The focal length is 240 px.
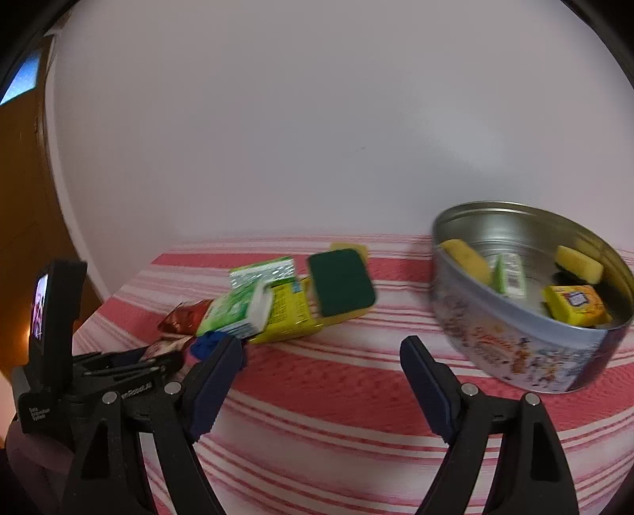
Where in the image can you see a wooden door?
(23,197)

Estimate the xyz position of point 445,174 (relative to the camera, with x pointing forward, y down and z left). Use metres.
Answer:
(0.340, -0.159, -0.210)

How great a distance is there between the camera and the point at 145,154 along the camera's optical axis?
0.497 m

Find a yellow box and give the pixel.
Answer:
(574,307)

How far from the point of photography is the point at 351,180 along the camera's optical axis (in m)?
0.411

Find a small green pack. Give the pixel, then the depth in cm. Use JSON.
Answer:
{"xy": [508, 273], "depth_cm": 15.9}

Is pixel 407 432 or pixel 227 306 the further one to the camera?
pixel 227 306

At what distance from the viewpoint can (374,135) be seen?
1.141ft

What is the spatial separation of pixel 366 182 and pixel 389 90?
16.9 centimetres

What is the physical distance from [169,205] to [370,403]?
0.663 m

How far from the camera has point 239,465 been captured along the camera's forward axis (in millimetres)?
137

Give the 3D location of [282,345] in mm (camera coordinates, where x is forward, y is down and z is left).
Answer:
(242, 75, 36)

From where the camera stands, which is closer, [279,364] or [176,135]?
[279,364]

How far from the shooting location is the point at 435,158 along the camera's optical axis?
0.331 meters

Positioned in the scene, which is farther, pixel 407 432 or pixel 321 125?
pixel 321 125

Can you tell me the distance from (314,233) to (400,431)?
405mm

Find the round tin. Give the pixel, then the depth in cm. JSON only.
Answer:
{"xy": [515, 349], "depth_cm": 12.2}

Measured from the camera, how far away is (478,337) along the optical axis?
152 mm

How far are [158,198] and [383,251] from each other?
0.613 meters

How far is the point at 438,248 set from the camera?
19.0cm

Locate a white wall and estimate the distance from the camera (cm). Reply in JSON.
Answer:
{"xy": [317, 118], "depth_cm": 36.2}

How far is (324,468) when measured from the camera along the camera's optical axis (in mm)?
131
